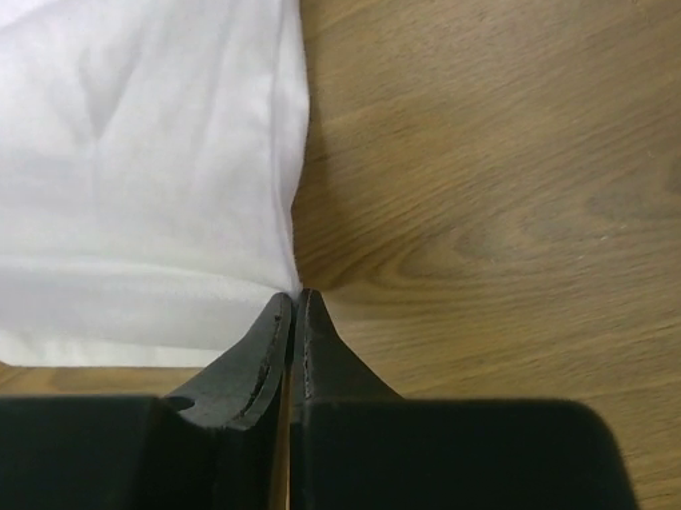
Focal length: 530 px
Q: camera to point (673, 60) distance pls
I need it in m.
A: 0.154 m
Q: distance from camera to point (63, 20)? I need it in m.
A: 0.165 m
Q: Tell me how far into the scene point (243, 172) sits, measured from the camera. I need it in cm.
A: 17.1 cm
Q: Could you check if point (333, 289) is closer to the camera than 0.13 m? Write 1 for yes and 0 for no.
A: 0
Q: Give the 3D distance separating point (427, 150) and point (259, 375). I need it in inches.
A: 4.2 in
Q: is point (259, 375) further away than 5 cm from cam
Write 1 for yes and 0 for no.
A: 1
